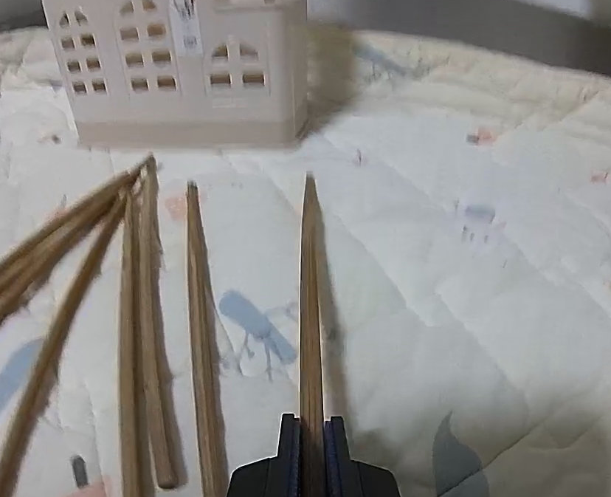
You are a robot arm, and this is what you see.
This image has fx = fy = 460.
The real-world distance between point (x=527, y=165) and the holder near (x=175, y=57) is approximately 25.5 cm.
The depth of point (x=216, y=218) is 24.8 cm.
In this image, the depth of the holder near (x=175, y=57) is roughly 27.4 cm.
